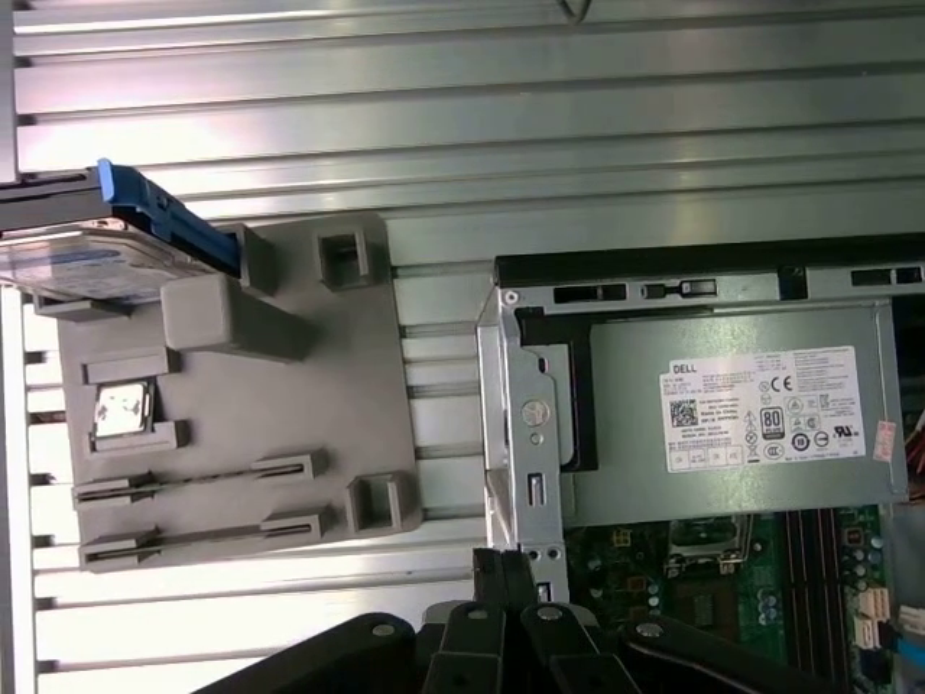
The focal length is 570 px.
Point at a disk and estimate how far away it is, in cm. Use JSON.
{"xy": [109, 246], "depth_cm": 24.7}
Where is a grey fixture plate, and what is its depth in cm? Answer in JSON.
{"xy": [291, 376], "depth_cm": 36.6}
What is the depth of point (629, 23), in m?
0.387
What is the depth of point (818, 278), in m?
0.211
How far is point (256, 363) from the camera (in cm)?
36.5
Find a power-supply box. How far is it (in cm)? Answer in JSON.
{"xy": [737, 412], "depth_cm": 21.7}
